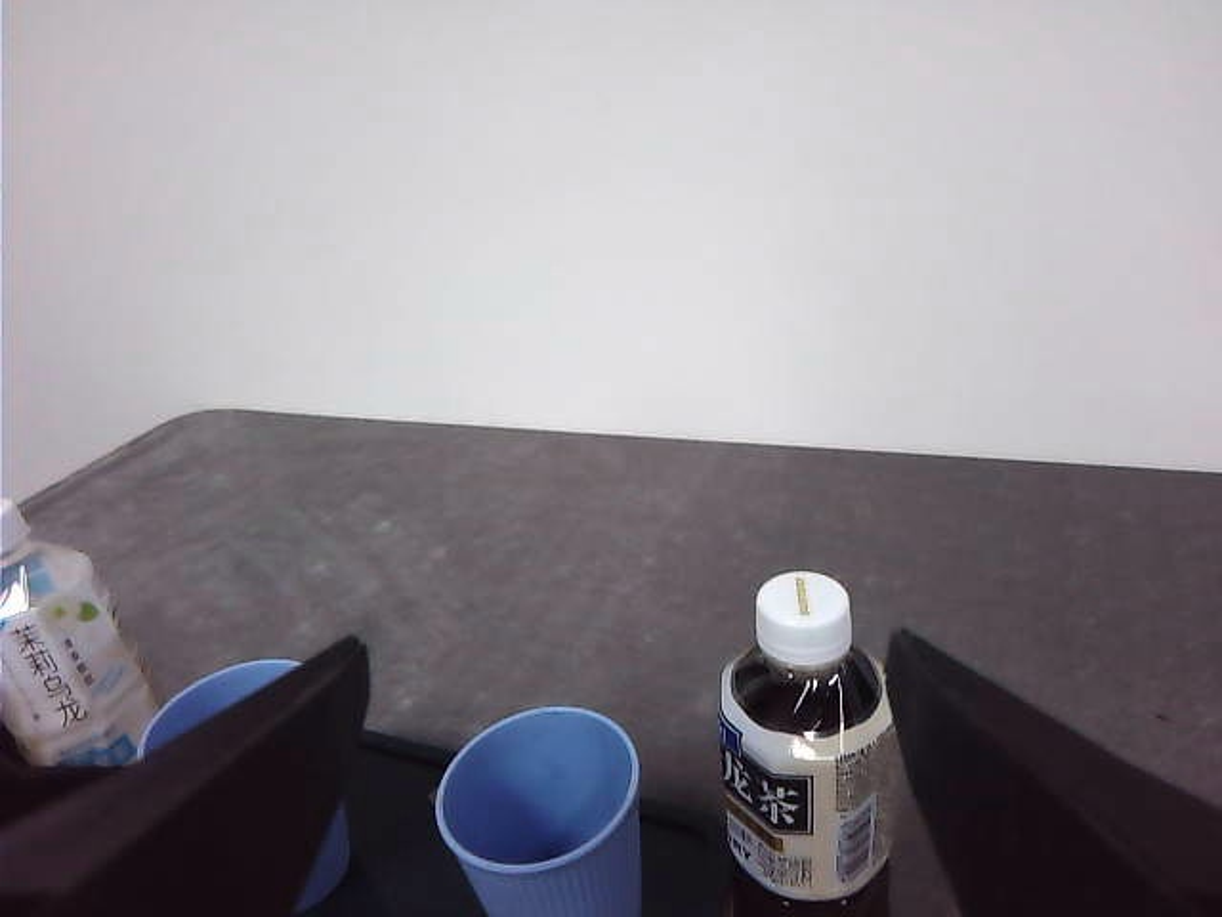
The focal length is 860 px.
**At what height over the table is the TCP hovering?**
30.3 centimetres

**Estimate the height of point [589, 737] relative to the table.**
9.9 centimetres

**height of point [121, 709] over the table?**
10.5 centimetres

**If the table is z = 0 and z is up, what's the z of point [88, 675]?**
13.2 centimetres

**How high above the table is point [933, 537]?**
0.0 centimetres

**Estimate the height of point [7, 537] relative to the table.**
20.3 centimetres

